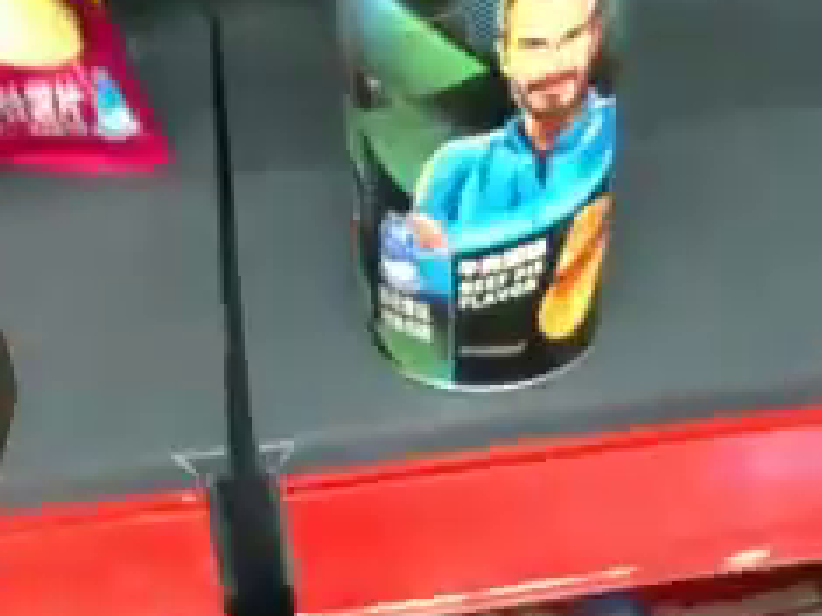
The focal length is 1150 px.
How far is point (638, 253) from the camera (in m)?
0.334
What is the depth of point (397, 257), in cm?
27.3
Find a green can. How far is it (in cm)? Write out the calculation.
Location: (491, 89)
Endpoints: (351, 82), (613, 82)
Apparent size = 613 - 351 = 262 px
True size ~ 5.7 cm
Distance from the camera = focal length * true size / apparent size = 1150 * 5.7 / 262 = 25.0 cm
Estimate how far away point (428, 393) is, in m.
0.289
